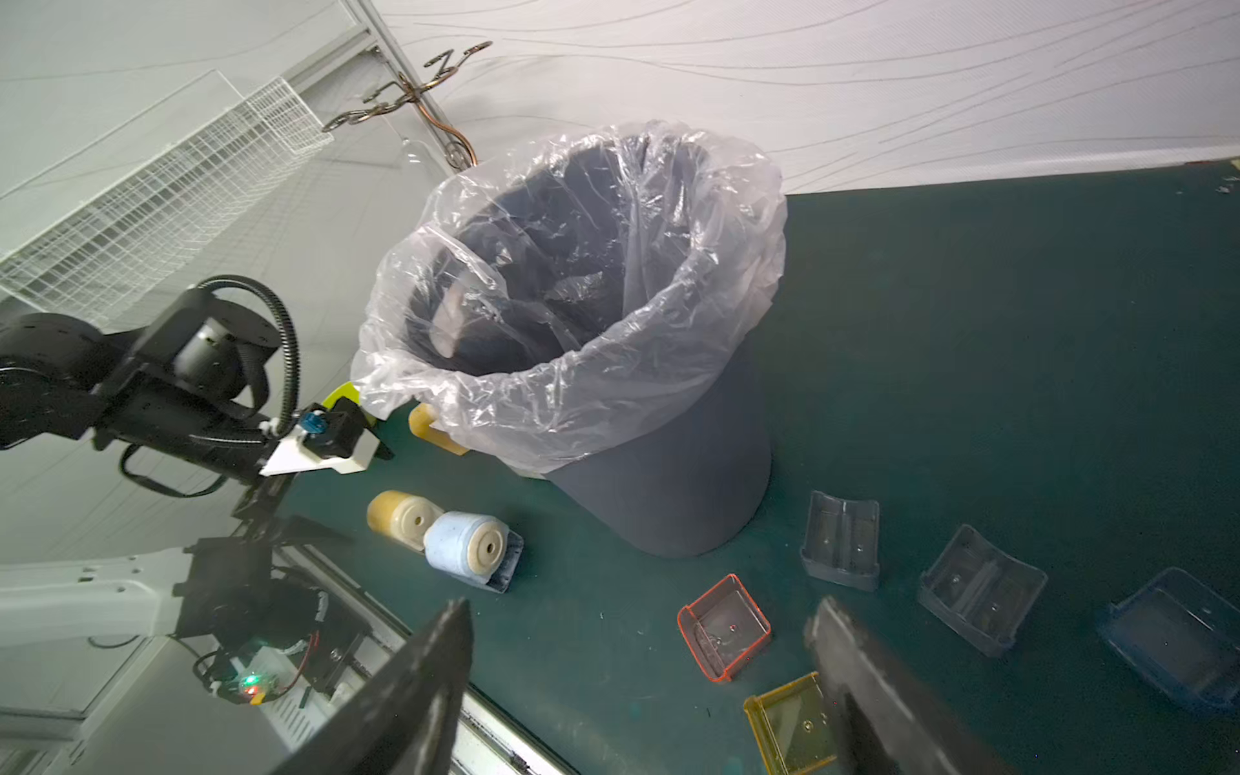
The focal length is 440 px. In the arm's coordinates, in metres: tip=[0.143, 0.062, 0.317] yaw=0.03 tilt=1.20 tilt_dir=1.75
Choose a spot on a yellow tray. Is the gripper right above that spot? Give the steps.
Yellow tray: at (788, 732)
Where the gripper would land: (794, 734)
Offset right in the image ≈ -0.005 m
Offset up in the image ≈ 0.001 m
Image right, in the arm's axes = (cos(yaw), sin(yaw)) = (cos(0.03), sin(0.03)) = (1.000, 0.030)
Image up, in the arm's axes = (-sin(yaw), cos(yaw)) = (-0.030, 1.000)
Move = offset right · image right + offset up · image up = -0.005 · (1.000, 0.030) + 0.001 · (-0.030, 1.000) = (-0.005, 0.001) m
New position = tip + move = (0.143, 0.062) + (-0.005, 0.001) = (0.138, 0.063) m
Length of the move = √((-0.005)² + 0.001²) = 0.005 m
Lined up (within 0.02 m)? 0.005 < 0.02, so yes
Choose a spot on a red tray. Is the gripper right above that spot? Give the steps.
Red tray: at (724, 627)
Where the gripper would land: (794, 734)
Offset right in the image ≈ -0.043 m
Offset up in the image ≈ 0.069 m
Image right, in the arm's axes = (cos(yaw), sin(yaw)) = (cos(0.03), sin(0.03)) = (1.000, 0.030)
Image up, in the arm's axes = (-sin(yaw), cos(yaw)) = (-0.030, 1.000)
Move = offset right · image right + offset up · image up = -0.043 · (1.000, 0.030) + 0.069 · (-0.030, 1.000) = (-0.045, 0.068) m
New position = tip + move = (0.143, 0.062) + (-0.045, 0.068) = (0.098, 0.130) m
Length of the move = √((-0.045)² + 0.068²) = 0.082 m
Lined up (within 0.02 m)? 0.082 ≥ 0.02, so no
